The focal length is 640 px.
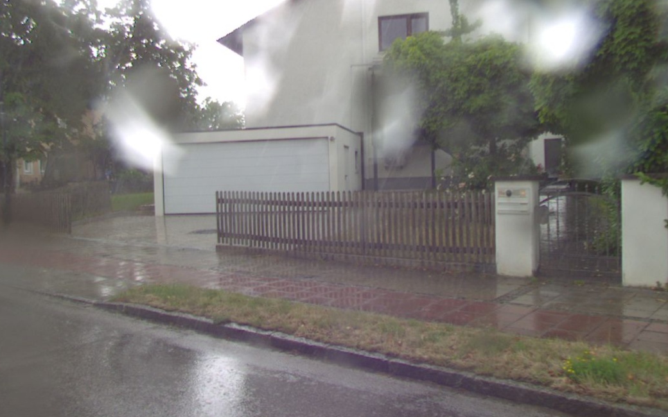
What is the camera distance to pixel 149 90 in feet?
80.0

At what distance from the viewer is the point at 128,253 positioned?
41.7 ft

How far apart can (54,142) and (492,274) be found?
55.7ft

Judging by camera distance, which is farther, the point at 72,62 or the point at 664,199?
the point at 72,62

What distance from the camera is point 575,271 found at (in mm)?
8867

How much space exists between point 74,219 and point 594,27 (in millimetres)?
15254

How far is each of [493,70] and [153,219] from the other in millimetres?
12187

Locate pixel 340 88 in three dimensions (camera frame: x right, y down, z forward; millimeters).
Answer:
(220, -4599, 25258)

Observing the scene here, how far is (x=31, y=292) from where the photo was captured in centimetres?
917

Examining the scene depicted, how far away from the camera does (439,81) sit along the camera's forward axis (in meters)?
12.9

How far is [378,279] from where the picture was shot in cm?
984

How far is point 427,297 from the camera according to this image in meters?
9.30

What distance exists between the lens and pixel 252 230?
11714 millimetres

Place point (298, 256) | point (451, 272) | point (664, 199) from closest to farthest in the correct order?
1. point (664, 199)
2. point (451, 272)
3. point (298, 256)

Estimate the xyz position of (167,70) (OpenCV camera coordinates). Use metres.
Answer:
(-6.06, -4.89, 22.87)

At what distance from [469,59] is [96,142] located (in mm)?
36881

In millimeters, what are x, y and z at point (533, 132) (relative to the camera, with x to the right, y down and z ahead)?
(4029, -1512, 13314)

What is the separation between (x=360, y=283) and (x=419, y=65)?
509 cm

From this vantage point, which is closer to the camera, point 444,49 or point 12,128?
point 444,49

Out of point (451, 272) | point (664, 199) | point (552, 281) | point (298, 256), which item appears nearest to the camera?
point (664, 199)

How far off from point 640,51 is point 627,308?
2920mm

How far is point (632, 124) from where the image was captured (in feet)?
25.8

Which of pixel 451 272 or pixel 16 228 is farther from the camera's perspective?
pixel 16 228
